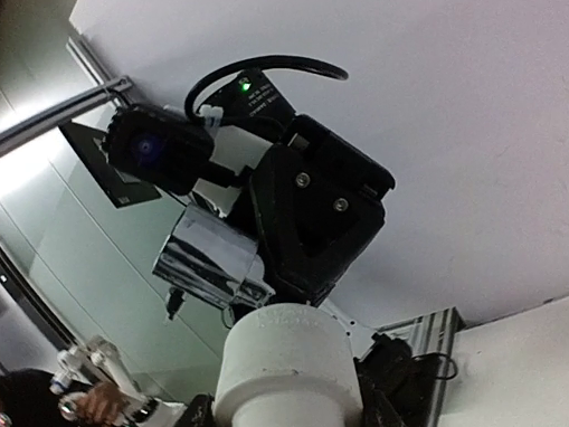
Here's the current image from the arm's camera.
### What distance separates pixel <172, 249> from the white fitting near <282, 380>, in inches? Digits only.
2.2

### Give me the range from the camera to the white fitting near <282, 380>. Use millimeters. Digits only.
76

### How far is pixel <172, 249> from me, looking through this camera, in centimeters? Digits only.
11.4

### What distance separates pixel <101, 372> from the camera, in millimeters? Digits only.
962

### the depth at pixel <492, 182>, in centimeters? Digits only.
49.9

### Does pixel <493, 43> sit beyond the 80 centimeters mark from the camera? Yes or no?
No

